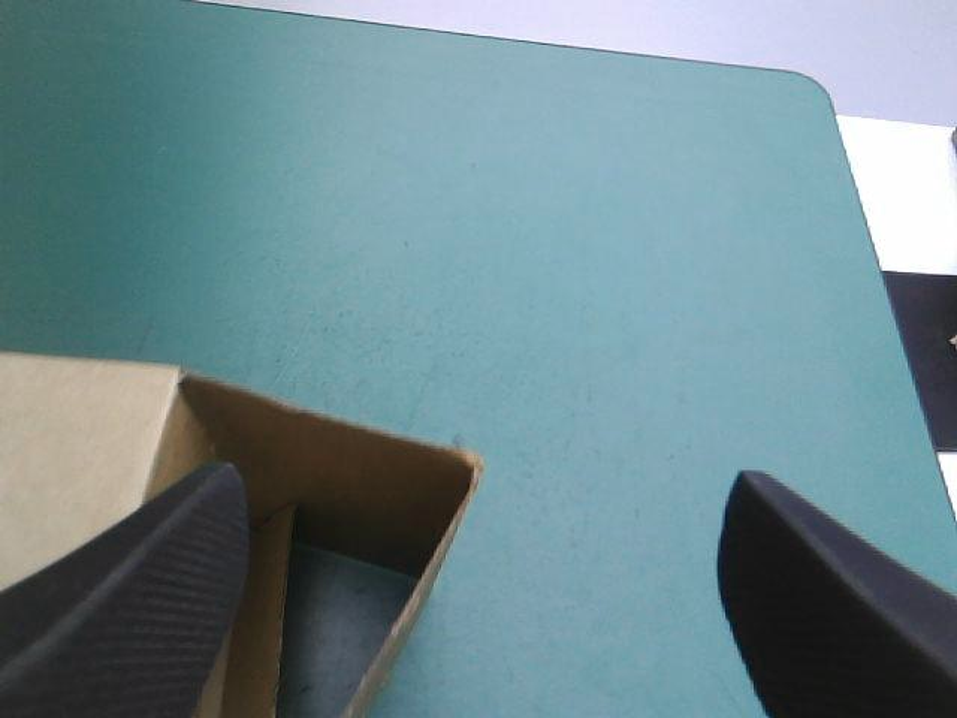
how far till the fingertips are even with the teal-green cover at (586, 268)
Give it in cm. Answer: 39.3 cm
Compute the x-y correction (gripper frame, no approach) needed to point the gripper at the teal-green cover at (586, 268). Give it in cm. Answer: Right: 7.5 cm, then down: 7.3 cm
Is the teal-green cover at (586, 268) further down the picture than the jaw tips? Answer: No
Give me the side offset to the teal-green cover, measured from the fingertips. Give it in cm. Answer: Right: 7.5 cm
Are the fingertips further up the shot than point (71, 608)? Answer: Yes
